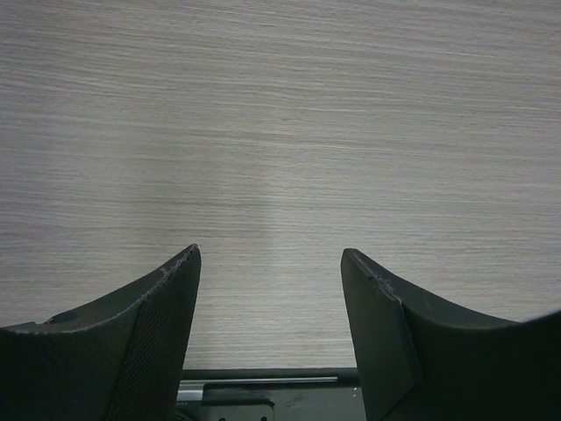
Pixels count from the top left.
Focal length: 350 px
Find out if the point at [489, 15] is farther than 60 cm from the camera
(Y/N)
N.
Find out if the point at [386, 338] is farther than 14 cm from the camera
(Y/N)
N.
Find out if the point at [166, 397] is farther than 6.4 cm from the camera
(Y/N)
Y.
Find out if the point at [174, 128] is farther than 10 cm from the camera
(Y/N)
Y.
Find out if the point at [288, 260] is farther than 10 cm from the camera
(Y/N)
Y.
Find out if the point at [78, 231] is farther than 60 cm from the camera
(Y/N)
N.
